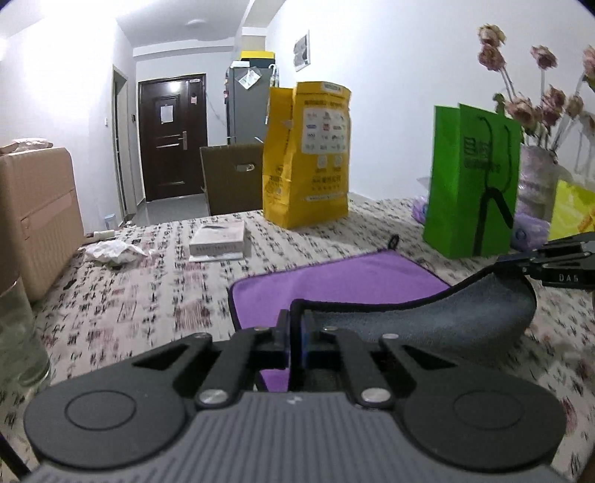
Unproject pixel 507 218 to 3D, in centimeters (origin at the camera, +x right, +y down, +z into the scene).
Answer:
(40.7, -5.6, 42.0)

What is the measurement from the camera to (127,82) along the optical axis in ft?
9.78

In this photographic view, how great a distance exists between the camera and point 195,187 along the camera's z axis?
4342 mm

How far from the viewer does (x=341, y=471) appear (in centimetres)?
3.6

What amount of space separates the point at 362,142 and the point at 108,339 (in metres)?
1.56

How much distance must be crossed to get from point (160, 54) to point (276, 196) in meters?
4.68

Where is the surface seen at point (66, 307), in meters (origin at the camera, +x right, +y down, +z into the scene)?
(-0.332, 0.086, 0.293)

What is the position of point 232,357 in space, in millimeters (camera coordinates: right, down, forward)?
(-19, 33, 77)

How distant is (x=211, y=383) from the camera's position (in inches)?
2.46

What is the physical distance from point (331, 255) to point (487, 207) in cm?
30.2

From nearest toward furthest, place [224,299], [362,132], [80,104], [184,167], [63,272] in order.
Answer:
[224,299] < [63,272] < [362,132] < [80,104] < [184,167]

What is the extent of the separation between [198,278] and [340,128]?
399mm

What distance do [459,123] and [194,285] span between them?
479 millimetres

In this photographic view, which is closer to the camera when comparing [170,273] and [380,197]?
[170,273]

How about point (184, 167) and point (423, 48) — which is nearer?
point (423, 48)

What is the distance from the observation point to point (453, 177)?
1.319 ft

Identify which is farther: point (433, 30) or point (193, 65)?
point (193, 65)

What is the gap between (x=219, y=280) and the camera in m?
0.38

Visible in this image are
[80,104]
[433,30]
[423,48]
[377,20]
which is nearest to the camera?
[433,30]

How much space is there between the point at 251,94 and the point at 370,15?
190.9 cm

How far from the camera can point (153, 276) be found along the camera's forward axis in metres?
0.39

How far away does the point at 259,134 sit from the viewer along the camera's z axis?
291.2 centimetres

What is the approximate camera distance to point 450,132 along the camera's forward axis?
0.39 metres
